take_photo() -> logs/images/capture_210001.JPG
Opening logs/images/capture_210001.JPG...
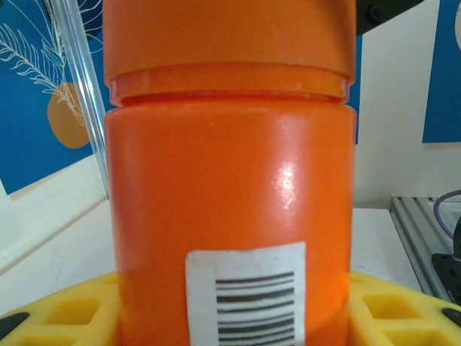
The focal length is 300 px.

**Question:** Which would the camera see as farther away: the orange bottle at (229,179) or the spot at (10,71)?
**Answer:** Looks like the spot at (10,71).

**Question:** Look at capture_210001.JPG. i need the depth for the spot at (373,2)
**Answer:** 9.1 cm or so.

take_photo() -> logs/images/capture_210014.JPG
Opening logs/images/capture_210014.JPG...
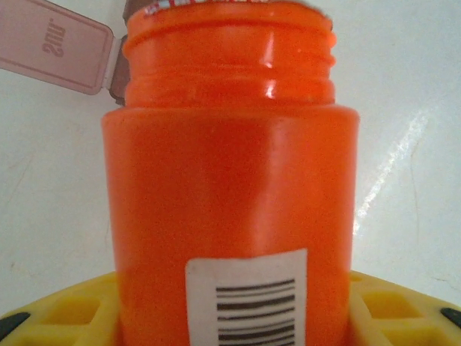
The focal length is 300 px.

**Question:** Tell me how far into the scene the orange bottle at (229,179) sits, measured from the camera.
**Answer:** Roughly 5.1 cm from the viewpoint.

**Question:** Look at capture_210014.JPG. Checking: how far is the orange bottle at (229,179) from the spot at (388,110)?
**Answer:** I get 12.2 cm.

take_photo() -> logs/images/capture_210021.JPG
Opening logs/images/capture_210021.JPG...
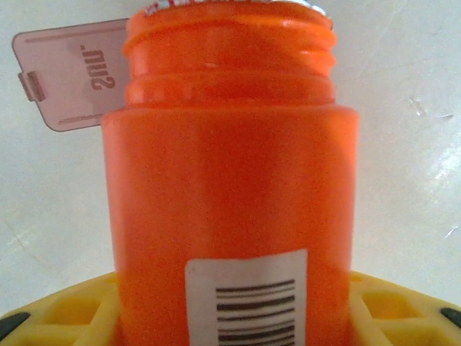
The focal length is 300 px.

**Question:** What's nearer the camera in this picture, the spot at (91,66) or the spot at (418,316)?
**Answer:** Going with the spot at (418,316).

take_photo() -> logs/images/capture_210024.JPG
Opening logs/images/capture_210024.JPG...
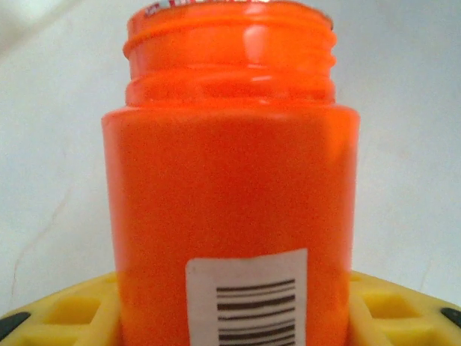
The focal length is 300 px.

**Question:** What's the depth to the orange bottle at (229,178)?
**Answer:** The orange bottle at (229,178) sits about 5.1 cm away.

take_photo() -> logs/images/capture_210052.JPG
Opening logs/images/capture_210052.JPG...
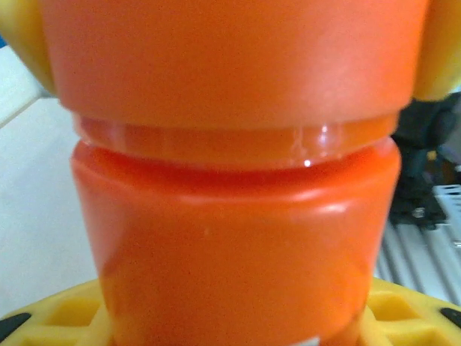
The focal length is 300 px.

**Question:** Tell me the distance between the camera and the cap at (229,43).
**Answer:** About 3.7 cm from the camera.

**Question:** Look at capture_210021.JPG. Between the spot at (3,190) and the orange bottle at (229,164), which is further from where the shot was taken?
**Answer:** The spot at (3,190), by depth.

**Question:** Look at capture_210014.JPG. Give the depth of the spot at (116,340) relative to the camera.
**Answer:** Roughly 6.1 cm from the viewpoint.

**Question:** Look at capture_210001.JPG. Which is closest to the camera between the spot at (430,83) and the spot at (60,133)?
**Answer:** Should be the spot at (430,83).

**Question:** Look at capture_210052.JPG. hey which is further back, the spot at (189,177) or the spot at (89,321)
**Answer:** The spot at (89,321) is deeper.

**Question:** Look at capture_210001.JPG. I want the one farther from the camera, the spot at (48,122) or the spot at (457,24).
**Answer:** I think the spot at (48,122).

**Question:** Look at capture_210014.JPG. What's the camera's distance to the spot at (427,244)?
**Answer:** Close to 14.5 cm.

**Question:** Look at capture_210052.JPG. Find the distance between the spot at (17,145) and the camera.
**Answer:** I'd say 57.4 cm.

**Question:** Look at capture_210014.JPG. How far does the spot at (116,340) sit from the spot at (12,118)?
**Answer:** Estimated: 12.4 cm.

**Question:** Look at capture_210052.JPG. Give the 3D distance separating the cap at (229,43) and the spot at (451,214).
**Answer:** Somewhere around 45.0 cm.

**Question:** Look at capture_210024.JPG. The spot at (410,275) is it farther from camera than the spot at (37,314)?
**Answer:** yes

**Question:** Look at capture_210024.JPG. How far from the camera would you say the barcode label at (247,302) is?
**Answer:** About 5.4 cm from the camera.

